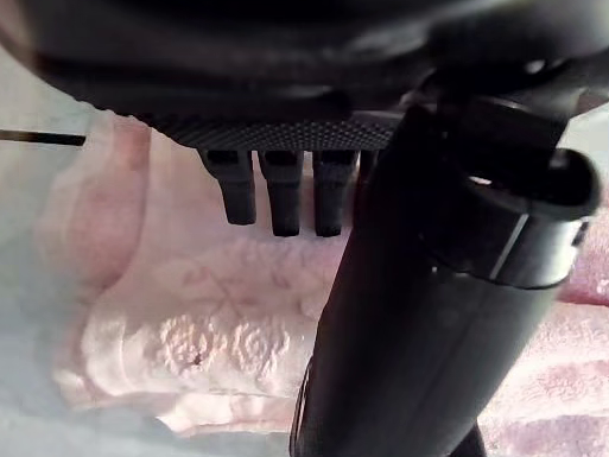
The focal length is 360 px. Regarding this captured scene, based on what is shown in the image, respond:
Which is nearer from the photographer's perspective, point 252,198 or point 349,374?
point 349,374

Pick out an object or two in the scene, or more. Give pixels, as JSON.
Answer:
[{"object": "towel", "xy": [217, 330]}]

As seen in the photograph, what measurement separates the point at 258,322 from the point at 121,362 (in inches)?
2.99

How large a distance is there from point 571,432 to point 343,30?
0.846ft

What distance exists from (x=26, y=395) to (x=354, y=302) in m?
0.385

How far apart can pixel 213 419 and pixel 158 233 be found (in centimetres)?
12.5

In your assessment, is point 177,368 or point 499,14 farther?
point 177,368

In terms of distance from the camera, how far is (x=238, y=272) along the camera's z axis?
20.4 cm

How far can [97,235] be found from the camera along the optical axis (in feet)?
0.836

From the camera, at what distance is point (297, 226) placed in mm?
191

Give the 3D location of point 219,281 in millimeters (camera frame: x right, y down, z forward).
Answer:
(-46, 30, 204)

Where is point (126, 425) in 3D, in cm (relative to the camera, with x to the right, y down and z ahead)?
(-14.9, 16.7, 31.4)

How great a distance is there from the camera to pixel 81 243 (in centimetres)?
26.0

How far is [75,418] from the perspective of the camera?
32.1 cm

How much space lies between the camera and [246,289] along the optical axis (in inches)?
7.83

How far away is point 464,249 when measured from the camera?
0.151ft

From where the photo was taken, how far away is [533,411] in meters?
0.186

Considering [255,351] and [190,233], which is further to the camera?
[190,233]
